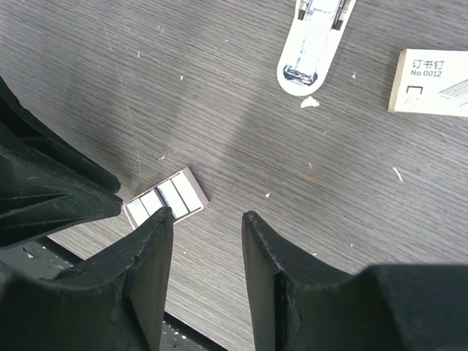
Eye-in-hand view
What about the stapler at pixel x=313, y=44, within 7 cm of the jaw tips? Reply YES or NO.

NO

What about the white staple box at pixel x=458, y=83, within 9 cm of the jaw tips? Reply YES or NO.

NO

